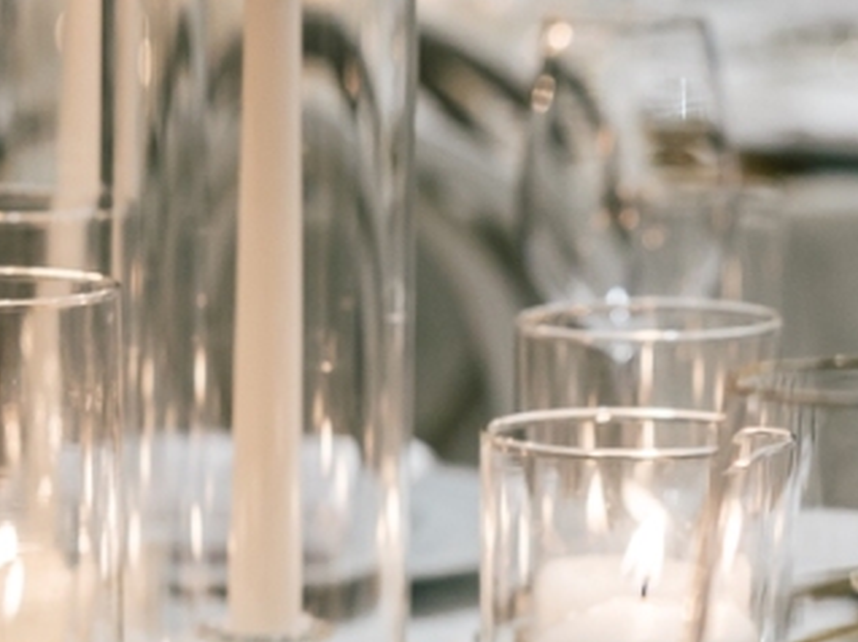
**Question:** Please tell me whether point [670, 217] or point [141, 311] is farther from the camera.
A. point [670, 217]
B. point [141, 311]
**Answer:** A.

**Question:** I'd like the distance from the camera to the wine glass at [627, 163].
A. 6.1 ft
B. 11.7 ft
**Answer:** A.

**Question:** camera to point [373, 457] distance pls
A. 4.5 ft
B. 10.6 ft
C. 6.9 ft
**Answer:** A.

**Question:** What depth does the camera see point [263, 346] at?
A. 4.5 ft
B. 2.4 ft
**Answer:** A.

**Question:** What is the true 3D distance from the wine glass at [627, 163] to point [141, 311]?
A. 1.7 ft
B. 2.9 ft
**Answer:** A.

